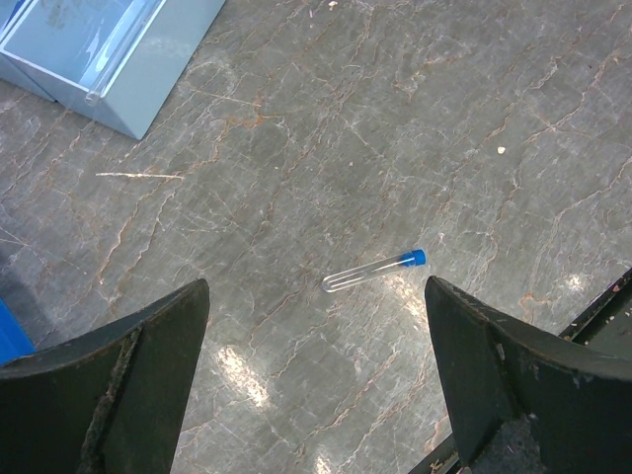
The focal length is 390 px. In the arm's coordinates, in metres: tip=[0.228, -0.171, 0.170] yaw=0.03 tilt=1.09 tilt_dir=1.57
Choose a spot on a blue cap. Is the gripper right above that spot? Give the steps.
Blue cap: at (413, 259)
Going straight down, the gripper lands at: (307, 304)
Gap right in the image ≈ 0.083 m
Gap up in the image ≈ 0.035 m
Image right, in the arm's axes = (cos(yaw), sin(yaw)) = (cos(0.03), sin(0.03)) = (1.000, 0.030)
Image up, in the arm's axes = (-sin(yaw), cos(yaw)) = (-0.030, 1.000)
Move = gap right × image right + gap up × image up = 0.083 × (1.000, 0.030) + 0.035 × (-0.030, 1.000) = (0.082, 0.037) m
Goal = tip + move = (0.228, -0.171) + (0.082, 0.037) = (0.310, -0.134) m
Distance to move = √(0.082² + 0.037²) = 0.090 m
Lined up (within 0.02 m)? 0.090 ≥ 0.02, so no
